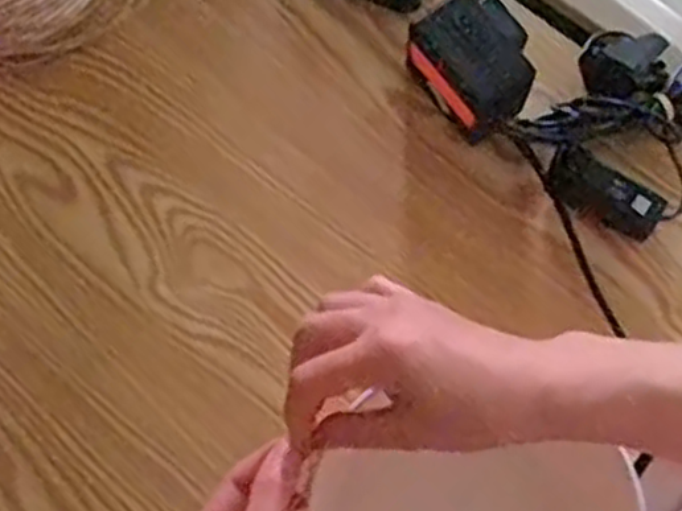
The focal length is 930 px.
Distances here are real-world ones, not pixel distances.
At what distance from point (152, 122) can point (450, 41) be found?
215 millimetres

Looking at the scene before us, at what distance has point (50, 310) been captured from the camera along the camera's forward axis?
61.6 centimetres

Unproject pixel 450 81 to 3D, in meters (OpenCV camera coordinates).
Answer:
(0.071, -0.114, 0.605)

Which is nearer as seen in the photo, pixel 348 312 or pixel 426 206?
pixel 348 312

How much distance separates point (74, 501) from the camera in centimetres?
58.5

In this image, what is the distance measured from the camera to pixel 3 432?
599 millimetres

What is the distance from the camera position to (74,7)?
2.123 ft

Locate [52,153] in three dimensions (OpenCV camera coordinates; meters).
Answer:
(-0.202, -0.071, 0.641)

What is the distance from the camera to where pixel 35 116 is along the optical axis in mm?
648

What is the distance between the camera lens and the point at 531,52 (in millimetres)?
651

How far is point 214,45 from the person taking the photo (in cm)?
66.5

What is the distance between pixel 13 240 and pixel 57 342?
3.06 inches

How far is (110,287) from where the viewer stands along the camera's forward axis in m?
0.62

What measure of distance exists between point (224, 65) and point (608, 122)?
270 millimetres

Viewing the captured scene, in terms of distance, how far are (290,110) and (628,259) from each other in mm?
253

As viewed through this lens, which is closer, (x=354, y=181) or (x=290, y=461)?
(x=290, y=461)

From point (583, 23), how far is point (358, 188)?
0.21m

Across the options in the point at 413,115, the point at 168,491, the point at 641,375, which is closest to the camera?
the point at 641,375

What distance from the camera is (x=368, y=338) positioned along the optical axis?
0.41m

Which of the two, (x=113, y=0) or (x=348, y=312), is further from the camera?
(x=113, y=0)

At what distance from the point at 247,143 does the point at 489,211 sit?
0.17 metres

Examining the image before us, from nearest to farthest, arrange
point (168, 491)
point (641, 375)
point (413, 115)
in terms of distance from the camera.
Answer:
point (641, 375) < point (168, 491) < point (413, 115)

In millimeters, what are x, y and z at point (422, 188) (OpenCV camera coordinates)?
(55, -46, 636)
